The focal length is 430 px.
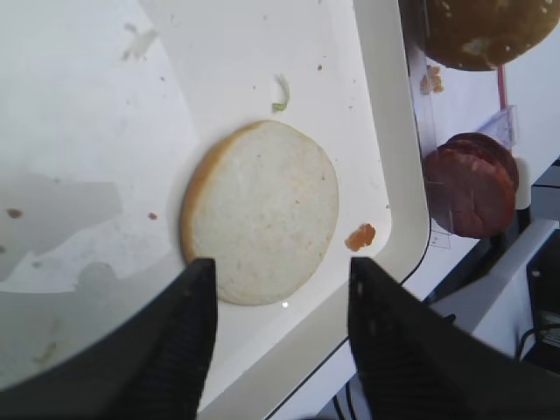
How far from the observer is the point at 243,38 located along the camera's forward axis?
200mm

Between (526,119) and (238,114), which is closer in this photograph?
(238,114)

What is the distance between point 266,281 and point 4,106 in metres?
0.138

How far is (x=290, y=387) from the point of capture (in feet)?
0.729

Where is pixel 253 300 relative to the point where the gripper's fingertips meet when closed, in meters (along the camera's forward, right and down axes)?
(0.098, -0.015, 0.029)

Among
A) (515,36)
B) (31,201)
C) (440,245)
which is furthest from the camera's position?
(440,245)

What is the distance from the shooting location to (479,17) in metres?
0.228

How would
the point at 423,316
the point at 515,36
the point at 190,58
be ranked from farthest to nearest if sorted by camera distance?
1. the point at 515,36
2. the point at 190,58
3. the point at 423,316

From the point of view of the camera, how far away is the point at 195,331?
0.095 m

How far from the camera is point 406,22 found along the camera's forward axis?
0.799ft

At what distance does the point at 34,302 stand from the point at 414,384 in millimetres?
142

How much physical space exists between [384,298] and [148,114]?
0.125 meters

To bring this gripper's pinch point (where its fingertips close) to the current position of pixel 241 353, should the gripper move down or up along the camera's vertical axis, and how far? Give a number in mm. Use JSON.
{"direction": "down", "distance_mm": 58}

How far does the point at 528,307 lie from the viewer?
1.410 ft

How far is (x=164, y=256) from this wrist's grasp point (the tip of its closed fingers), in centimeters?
8.6

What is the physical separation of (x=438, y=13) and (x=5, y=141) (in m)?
0.217

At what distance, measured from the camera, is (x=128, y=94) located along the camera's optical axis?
169 mm

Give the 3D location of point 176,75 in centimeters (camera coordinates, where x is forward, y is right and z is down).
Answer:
(18.0, -4.4, -4.8)

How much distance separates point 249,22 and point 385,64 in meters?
0.092

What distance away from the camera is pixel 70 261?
16.4cm

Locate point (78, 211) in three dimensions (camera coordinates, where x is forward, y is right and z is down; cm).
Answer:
(16.3, -7.7, 0.8)

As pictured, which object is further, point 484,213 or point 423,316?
point 484,213

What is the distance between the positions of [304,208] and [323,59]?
3.24 inches

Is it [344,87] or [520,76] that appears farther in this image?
[520,76]

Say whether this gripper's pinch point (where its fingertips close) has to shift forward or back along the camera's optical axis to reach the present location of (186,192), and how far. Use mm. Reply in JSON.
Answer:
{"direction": "forward", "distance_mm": 70}

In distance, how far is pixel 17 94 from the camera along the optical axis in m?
0.145

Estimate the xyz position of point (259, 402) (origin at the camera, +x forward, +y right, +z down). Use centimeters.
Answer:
(21.6, -1.1, 10.7)
